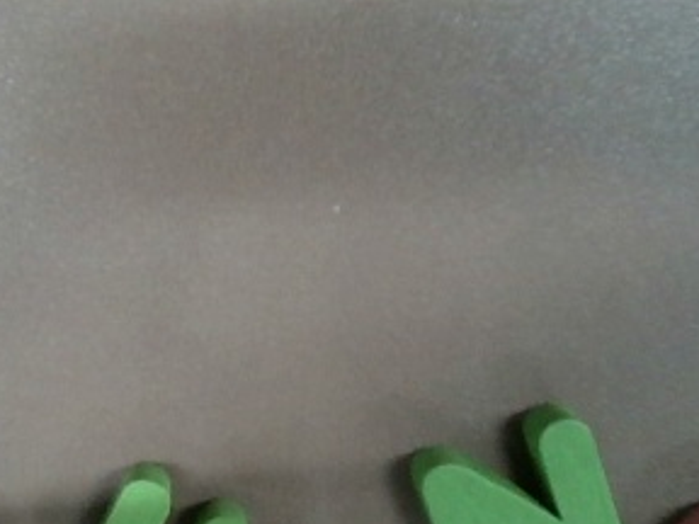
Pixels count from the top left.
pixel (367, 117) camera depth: 15.6 centimeters
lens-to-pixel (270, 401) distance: 16.0 centimeters
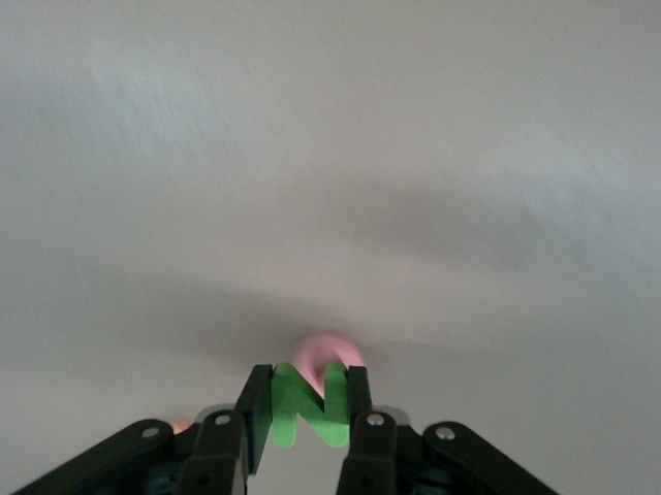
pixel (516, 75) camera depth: 17.1 centimeters
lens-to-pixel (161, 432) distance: 10.9 centimeters
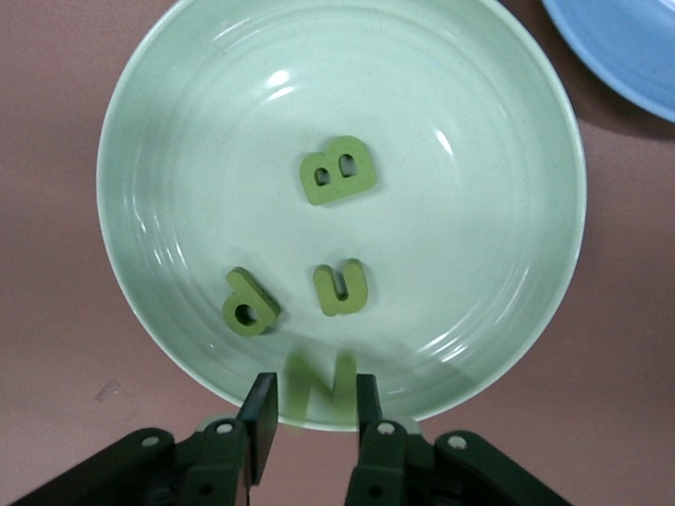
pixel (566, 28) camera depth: 13.5 centimeters
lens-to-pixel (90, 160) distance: 19.7 centimeters
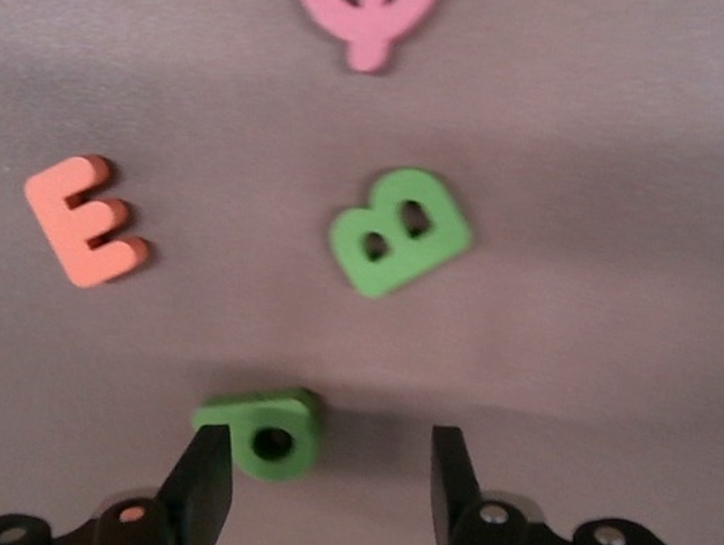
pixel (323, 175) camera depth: 15.9 centimeters
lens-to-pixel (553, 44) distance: 14.5 centimeters
